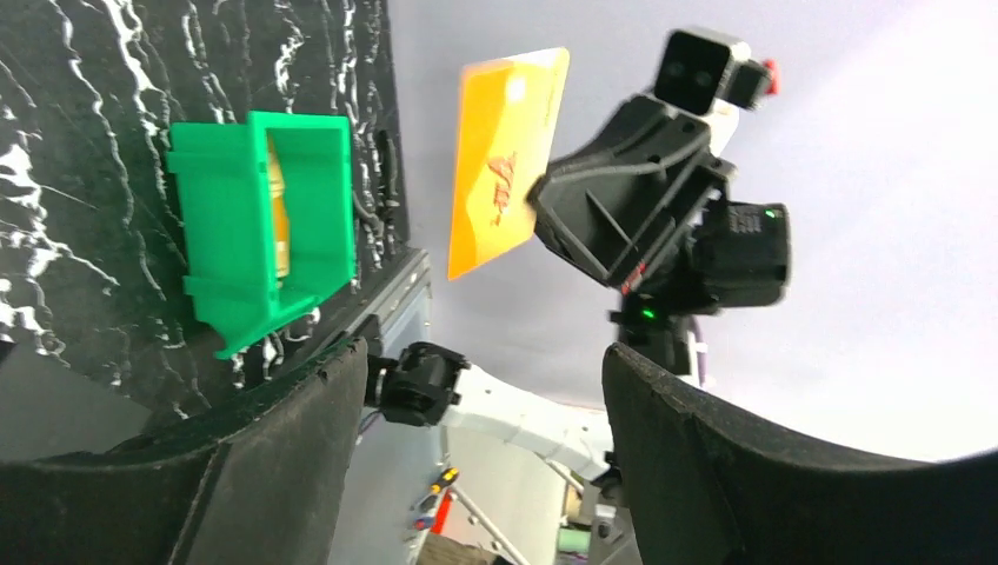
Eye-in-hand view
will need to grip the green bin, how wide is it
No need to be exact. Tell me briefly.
Something like 13 cm.
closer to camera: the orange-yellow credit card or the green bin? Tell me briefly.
The orange-yellow credit card, it seems.
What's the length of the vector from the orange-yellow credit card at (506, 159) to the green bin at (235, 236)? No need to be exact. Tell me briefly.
24 cm
